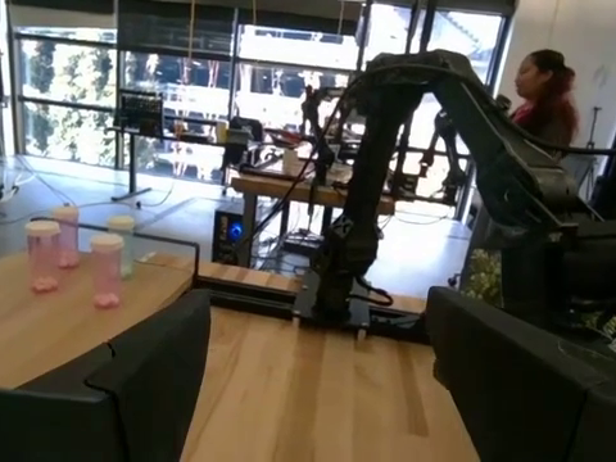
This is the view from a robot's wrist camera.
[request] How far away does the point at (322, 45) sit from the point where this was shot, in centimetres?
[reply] 421.5 centimetres.
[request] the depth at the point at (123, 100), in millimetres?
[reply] 4169 millimetres.
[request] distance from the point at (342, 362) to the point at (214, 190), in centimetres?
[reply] 417.0 centimetres.
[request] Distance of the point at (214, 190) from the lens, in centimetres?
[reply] 457.1 centimetres.
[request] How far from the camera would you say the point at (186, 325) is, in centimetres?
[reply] 8.4 centimetres.
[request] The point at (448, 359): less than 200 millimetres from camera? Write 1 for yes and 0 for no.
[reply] 1
